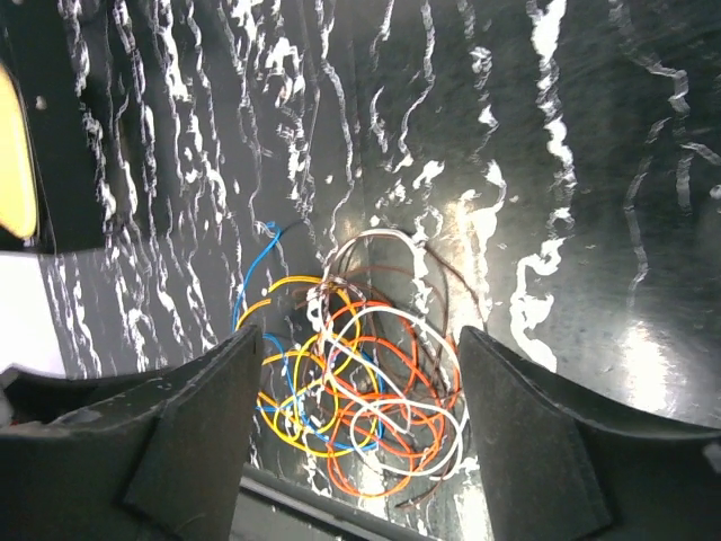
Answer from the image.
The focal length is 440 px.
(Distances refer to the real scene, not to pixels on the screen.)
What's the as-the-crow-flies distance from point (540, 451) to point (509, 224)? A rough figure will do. 8 inches.
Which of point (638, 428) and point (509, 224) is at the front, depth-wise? Point (638, 428).
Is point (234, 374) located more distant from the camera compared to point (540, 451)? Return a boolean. True
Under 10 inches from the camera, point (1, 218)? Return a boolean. False
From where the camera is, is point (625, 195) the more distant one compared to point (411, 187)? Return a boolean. False
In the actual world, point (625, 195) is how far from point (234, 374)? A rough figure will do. 9 inches.
